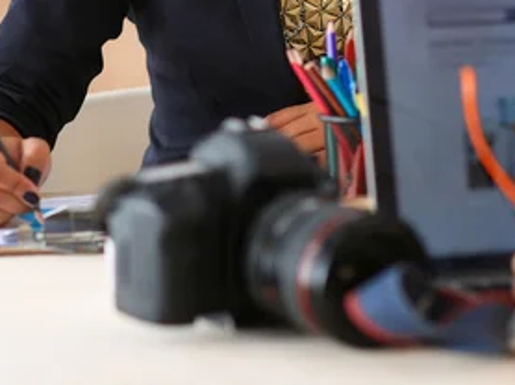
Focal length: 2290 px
(1) Let me know the length of the black dslr camera at pixel x=245, y=239. Round it.
Solution: Estimated 0.2m.
(2) 0.2m wide hole, the camera lens at pixel x=321, y=260 pass or not
Answer yes or no.
Solution: Yes.
(3) How far into the scene is the camera lens at pixel x=321, y=260, counting from the camera? Round it.
Solution: Looks like 1.2m.
